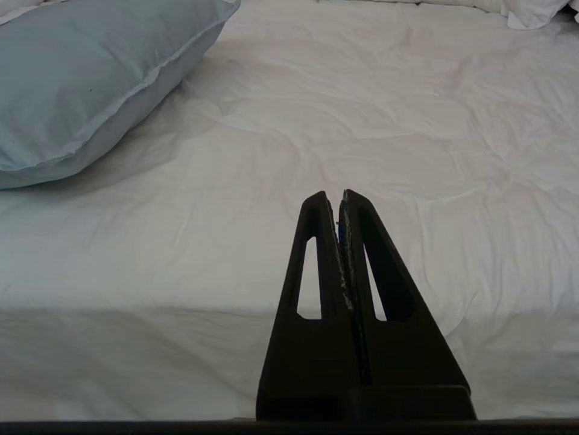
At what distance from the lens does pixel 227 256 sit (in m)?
0.444

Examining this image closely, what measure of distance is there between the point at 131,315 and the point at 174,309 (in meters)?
0.049

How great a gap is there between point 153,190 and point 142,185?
21 millimetres

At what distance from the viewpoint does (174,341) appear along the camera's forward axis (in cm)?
44.9

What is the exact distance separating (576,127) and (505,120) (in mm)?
114

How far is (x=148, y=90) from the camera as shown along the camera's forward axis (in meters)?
0.575

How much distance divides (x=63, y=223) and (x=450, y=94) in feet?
2.160

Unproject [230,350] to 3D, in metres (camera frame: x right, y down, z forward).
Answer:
(-0.068, 0.154, 0.452)

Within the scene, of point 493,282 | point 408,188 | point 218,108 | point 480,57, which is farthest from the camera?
point 480,57

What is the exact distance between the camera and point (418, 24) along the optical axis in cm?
100.2

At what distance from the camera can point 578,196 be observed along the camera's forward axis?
1.611 feet

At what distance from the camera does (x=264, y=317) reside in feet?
1.379

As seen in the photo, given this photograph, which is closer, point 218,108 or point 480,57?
point 218,108

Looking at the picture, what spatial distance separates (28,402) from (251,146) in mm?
466

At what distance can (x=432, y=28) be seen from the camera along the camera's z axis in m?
0.977

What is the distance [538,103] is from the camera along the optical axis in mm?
678

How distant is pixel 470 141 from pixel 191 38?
0.494 m

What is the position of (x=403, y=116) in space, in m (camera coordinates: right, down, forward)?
(0.195, -0.172, 0.650)

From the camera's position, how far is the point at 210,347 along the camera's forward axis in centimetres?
45.1

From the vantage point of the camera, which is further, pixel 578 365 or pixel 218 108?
pixel 218 108

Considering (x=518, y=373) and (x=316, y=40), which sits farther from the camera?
(x=316, y=40)

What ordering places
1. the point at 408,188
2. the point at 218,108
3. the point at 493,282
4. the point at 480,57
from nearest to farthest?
the point at 493,282, the point at 408,188, the point at 218,108, the point at 480,57

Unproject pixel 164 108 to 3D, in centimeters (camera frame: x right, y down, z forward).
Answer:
(-21.5, -18.7, 67.9)
